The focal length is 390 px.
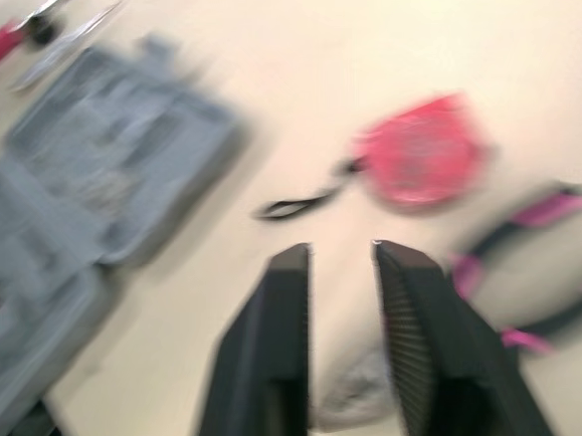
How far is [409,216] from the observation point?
0.207m

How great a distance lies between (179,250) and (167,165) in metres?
0.060

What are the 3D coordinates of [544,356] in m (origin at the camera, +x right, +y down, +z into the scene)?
(0.105, 0.057, 0.158)

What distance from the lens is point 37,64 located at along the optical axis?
410 millimetres

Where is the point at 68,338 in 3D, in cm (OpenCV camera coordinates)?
(-12.6, 6.8, 22.7)

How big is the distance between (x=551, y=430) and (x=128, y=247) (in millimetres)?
230

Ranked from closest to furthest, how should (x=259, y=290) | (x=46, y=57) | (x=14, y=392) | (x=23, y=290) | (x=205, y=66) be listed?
(x=259, y=290) < (x=14, y=392) < (x=23, y=290) < (x=205, y=66) < (x=46, y=57)

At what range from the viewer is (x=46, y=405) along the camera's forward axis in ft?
0.755

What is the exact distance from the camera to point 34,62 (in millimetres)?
414

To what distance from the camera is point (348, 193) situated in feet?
0.740

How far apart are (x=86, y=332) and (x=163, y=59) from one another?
0.752 ft

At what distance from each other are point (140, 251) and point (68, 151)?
0.414 feet

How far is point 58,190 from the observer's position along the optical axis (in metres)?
0.290

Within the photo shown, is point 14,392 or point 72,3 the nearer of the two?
point 14,392

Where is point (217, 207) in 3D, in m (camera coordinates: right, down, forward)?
(-0.046, -0.007, 0.252)

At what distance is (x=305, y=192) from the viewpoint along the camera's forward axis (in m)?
0.235

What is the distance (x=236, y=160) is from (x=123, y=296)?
0.111 metres

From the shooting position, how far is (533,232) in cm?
17.8

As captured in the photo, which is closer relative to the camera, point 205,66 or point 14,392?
point 14,392

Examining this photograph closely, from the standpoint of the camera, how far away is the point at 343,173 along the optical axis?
23.3cm

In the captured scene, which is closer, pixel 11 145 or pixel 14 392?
pixel 14 392

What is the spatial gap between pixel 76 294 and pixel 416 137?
216mm

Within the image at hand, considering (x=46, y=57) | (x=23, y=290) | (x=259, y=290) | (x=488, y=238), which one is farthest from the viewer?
(x=46, y=57)
